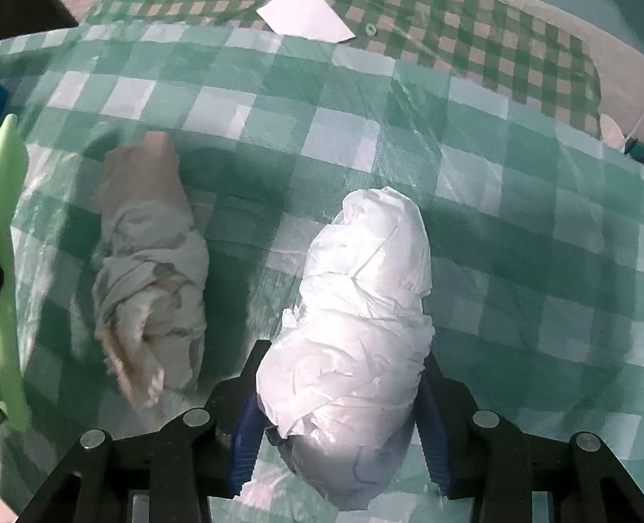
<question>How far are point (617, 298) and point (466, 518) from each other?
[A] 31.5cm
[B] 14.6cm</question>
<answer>B</answer>
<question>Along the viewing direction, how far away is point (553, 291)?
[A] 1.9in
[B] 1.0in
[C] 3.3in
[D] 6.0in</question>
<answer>D</answer>
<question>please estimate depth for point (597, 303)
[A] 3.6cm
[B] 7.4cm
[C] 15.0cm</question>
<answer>C</answer>
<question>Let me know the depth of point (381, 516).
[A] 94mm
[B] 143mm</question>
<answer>B</answer>
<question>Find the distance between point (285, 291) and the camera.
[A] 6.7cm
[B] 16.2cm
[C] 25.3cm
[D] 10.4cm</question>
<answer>B</answer>
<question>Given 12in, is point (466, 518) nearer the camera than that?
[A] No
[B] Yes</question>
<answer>B</answer>
